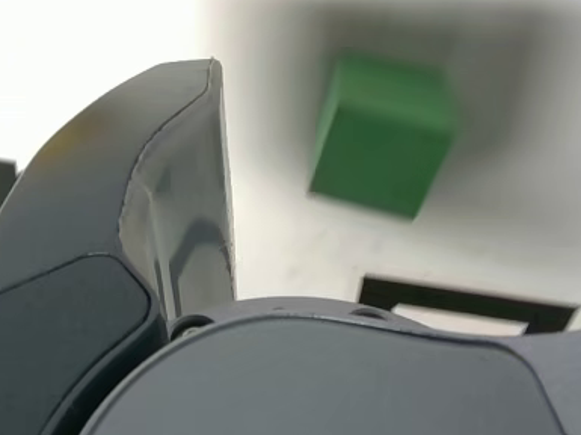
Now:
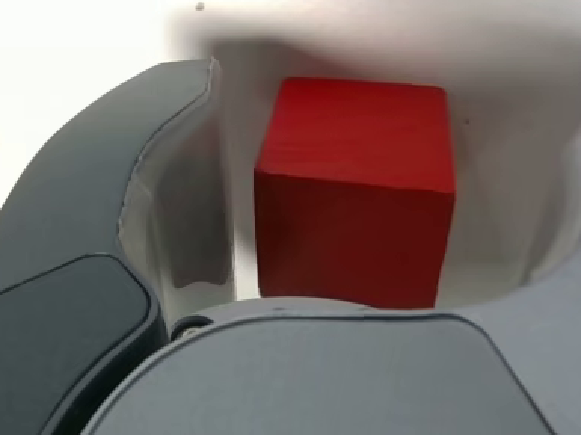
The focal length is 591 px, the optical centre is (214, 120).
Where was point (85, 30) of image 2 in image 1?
out of view
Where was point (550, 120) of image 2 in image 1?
out of view
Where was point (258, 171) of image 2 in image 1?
moved
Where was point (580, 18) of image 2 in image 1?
out of view
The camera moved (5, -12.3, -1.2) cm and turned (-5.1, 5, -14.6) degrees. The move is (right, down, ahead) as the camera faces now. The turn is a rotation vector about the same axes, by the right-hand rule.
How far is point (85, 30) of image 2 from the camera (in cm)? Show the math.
In image 1: out of view, so can't triangulate
Depth by eye: about 16.2 cm
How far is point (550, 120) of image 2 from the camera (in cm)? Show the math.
In image 1: out of view, so can't triangulate
Depth by eye: about 14.0 cm
